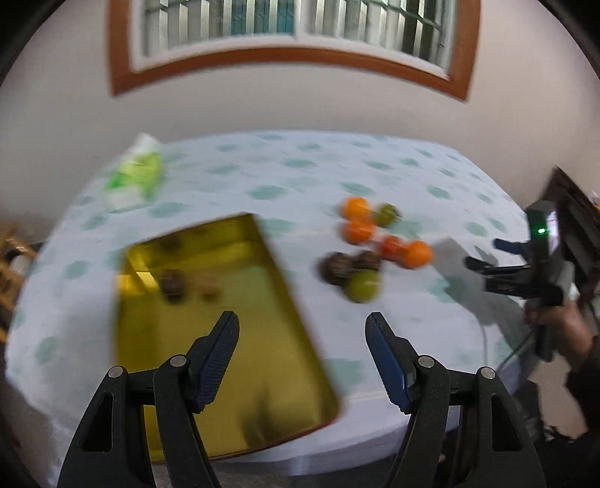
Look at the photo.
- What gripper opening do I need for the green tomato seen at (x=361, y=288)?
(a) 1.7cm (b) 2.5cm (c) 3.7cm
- (c) 3.7cm
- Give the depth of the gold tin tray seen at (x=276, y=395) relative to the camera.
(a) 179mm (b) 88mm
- (a) 179mm
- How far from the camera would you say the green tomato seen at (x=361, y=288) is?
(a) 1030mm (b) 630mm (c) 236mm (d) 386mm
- (c) 236mm
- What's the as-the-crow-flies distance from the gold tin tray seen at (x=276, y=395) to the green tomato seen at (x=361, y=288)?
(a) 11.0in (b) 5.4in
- (b) 5.4in
